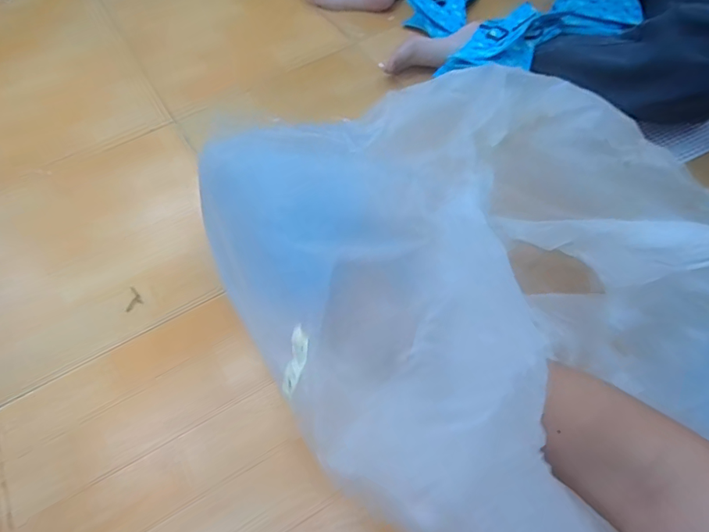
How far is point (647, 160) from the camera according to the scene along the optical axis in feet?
1.471

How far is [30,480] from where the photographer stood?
1.599 feet

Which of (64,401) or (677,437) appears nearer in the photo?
(677,437)

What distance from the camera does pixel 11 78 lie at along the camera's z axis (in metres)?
0.909

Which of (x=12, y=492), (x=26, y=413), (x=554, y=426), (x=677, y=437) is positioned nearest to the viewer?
(x=677, y=437)

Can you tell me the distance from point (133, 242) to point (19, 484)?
353 millimetres

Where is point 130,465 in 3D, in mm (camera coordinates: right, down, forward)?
(-266, 237, 495)

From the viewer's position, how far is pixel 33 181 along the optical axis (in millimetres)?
745

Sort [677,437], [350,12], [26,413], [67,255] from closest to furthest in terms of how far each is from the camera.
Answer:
[677,437]
[26,413]
[67,255]
[350,12]

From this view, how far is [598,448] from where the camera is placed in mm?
283

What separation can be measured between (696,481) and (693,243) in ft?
0.892

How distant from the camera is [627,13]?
84.6cm

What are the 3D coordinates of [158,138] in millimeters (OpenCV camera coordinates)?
(-358, -228, 803)

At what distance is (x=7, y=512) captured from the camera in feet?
1.530

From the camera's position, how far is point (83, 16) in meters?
1.054

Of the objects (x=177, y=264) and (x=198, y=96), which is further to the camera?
(x=198, y=96)

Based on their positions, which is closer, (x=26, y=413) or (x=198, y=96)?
(x=26, y=413)

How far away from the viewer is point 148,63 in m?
0.931

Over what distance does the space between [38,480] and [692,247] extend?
745 millimetres

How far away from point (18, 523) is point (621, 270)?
696 mm

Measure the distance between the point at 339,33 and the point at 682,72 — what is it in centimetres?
59.0

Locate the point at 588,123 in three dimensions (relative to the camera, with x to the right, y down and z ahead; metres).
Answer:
(0.223, -0.135, 0.452)

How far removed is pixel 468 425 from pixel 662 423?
5.29 inches
